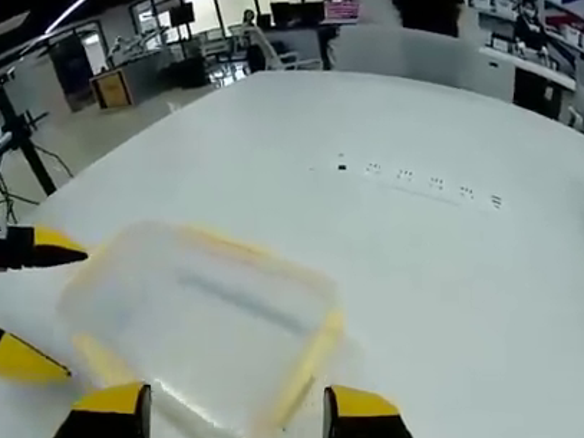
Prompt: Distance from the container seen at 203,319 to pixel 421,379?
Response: 17.5 centimeters

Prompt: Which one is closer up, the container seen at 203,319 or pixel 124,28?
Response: The container seen at 203,319

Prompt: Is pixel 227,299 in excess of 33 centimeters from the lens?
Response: No

